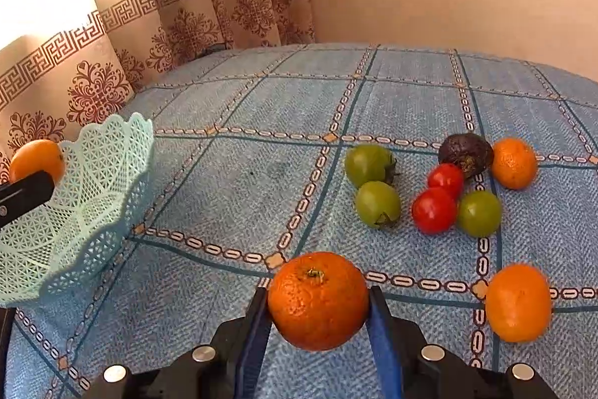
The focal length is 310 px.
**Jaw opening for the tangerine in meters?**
0.04m

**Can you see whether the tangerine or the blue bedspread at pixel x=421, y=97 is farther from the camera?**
The blue bedspread

